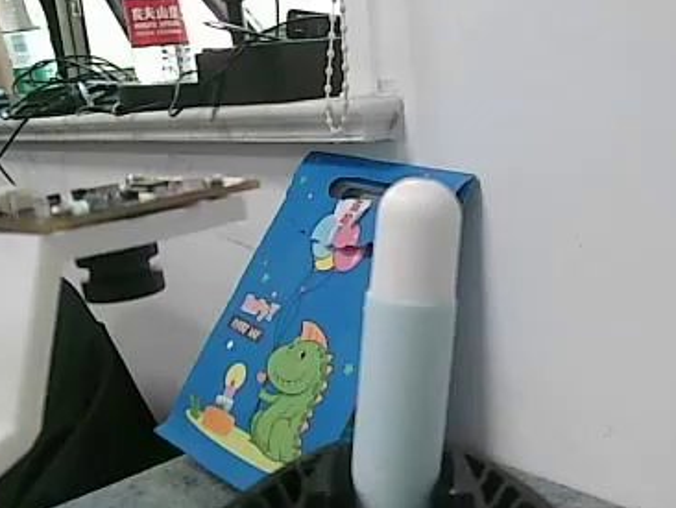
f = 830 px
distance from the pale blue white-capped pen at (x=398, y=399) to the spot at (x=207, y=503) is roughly 51.1 cm
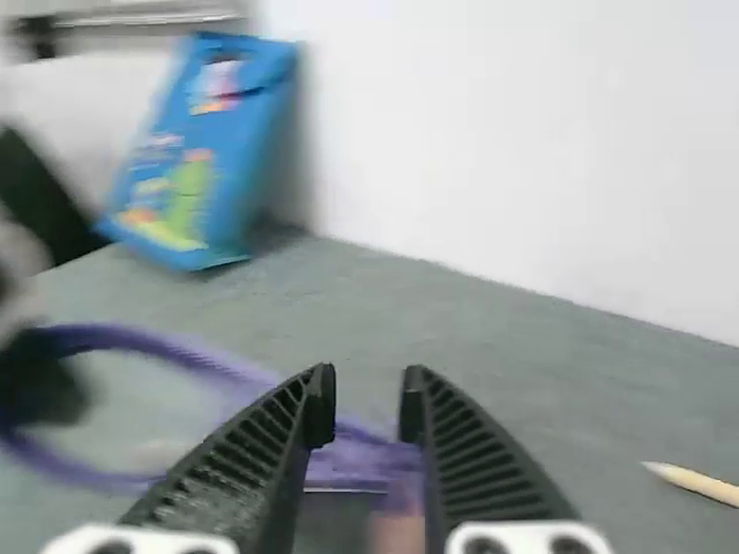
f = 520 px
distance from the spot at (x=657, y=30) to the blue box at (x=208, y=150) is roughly 43.0 cm
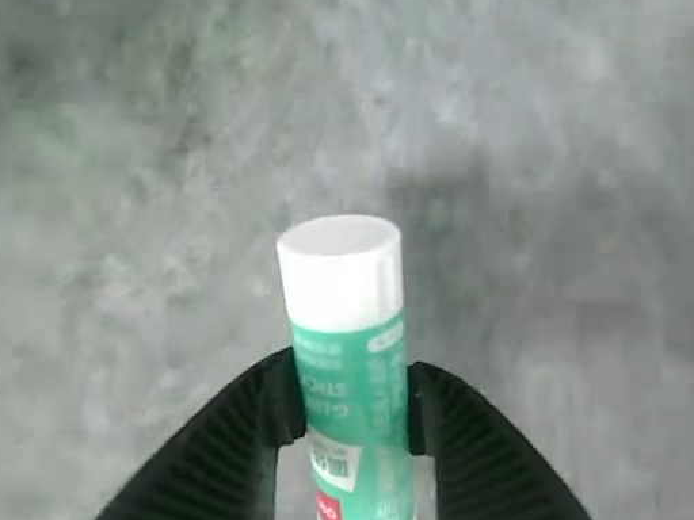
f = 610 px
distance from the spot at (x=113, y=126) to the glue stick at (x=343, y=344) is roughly 6.4 cm
